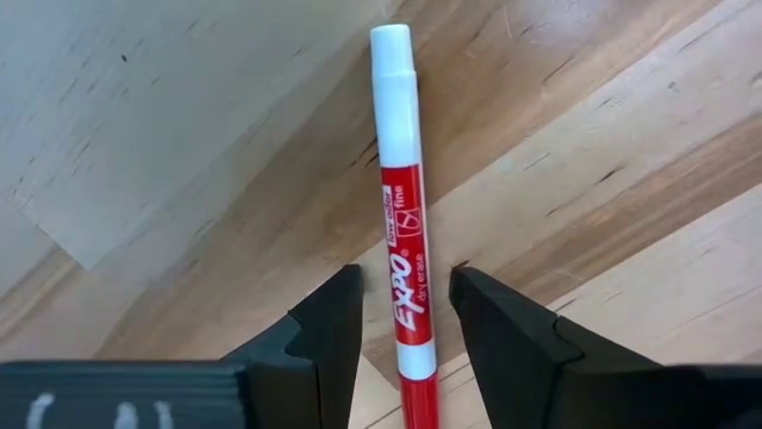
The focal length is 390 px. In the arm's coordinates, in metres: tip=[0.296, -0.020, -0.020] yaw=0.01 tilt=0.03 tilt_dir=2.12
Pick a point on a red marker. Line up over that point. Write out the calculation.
Red marker: pixel (395, 85)
Going straight down, the gripper lands at: (419, 285)
Gap right in the picture ≈ -0.007 m
Gap up in the picture ≈ 0.053 m
Picture right, in the arm's axes = (cos(yaw), sin(yaw)) = (cos(0.01), sin(0.01)) = (1.000, 0.010)
Picture up, in the arm's axes = (-sin(yaw), cos(yaw)) = (-0.010, 1.000)
Move = gap right · picture right + gap up · picture up = -0.007 · (1.000, 0.010) + 0.053 · (-0.010, 1.000) = (-0.008, 0.053) m
New position = tip + move = (0.296, -0.020) + (-0.008, 0.053) = (0.288, 0.033) m
Distance to move = √((-0.008)² + 0.053²) = 0.054 m
Already lined up (within 0.02 m)? 0.054 ≥ 0.02, so no
